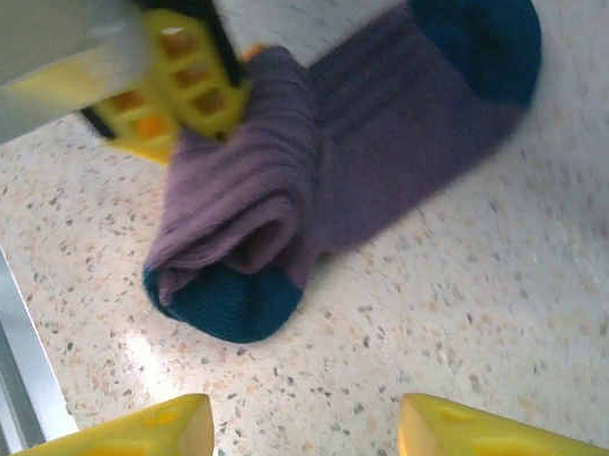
The depth at pixel (36, 185) is 0.219 metres.
Comparing pixel (80, 125) with pixel (518, 10), the object at greater depth is pixel (80, 125).
As the crow flies, pixel (236, 61) to pixel (383, 63) is 0.076 metres.
From the camera's viewpoint, the closer of pixel (266, 62) and pixel (383, 63) is pixel (266, 62).
The actual distance between pixel (36, 185) and pixel (80, 125) is close to 0.037 metres.
